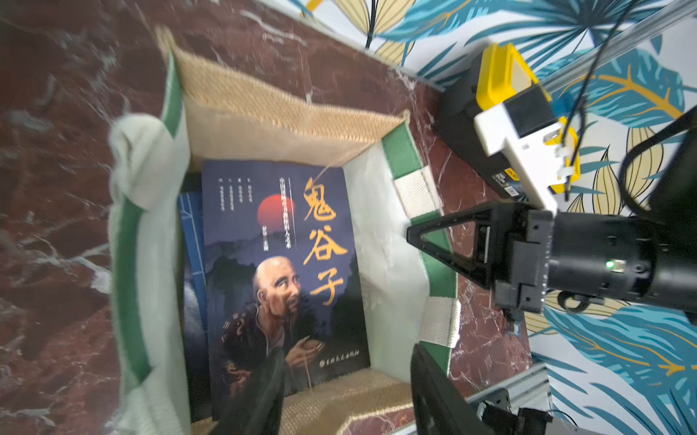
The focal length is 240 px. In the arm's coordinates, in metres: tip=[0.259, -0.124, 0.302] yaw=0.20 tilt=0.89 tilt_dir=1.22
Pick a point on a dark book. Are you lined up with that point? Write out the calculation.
Dark book: pixel (281, 265)
Going straight down, the gripper lands at: (256, 315)
Gap right in the image: about 0.019 m
Gap up in the image: about 0.043 m
Image right, in the arm's axes = (cos(yaw), sin(yaw)) = (cos(0.20), sin(0.20)) = (0.980, 0.199)
Image up, in the arm's axes = (-sin(yaw), cos(yaw)) = (-0.199, 0.980)
Move = gap right * image right + gap up * image up = 0.019 * (0.980, 0.199) + 0.043 * (-0.199, 0.980) = (0.010, 0.046) m
Goal = tip + move = (0.259, -0.124) + (0.010, 0.046) = (0.269, -0.078) m
Distance to move = sqrt(0.010^2 + 0.046^2) = 0.047 m
Lined up (within 0.02 m)? 0.047 >= 0.02, so no
